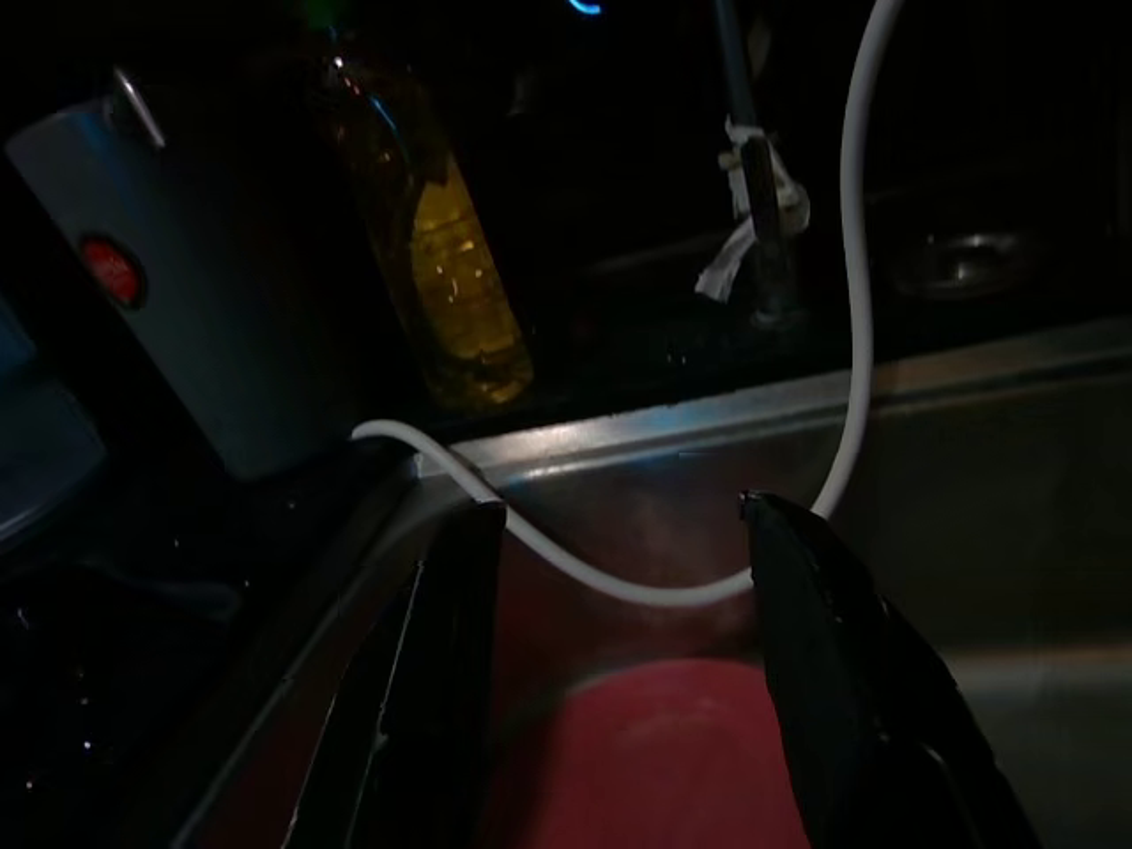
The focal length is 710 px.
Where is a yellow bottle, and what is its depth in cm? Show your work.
Location: (382, 128)
Opposite edges: (354, 57), (494, 404)
Size in the image = √((494 − 354)² + (404 − 57)²) = 374 px
Physical size ≈ 22.0 cm
Distance = focal length × physical size / size in the image = 710 × 22.0 / 374 = 41.8 cm
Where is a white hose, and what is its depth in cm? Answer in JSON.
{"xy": [658, 596], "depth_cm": 40.9}
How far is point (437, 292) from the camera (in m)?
0.46
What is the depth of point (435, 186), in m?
0.43
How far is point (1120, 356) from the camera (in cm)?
33.9
